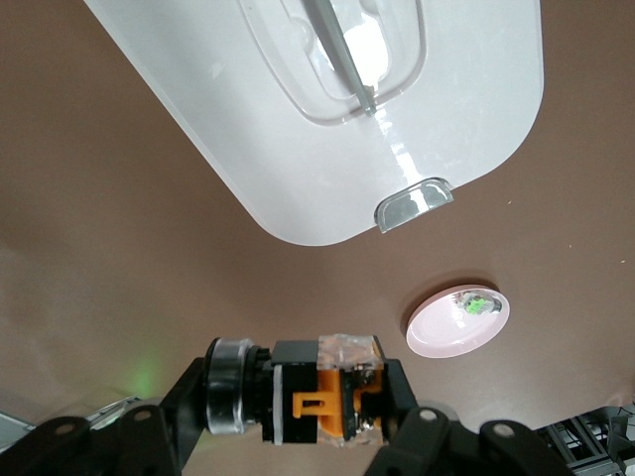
Point <440, 156> appears at a camera distance of 29.1 cm.
In camera coordinates, the orange switch seen at <322, 403> has a depth of 13.4 cm.
The camera sees point <491, 272> at a depth of 61.5 cm.
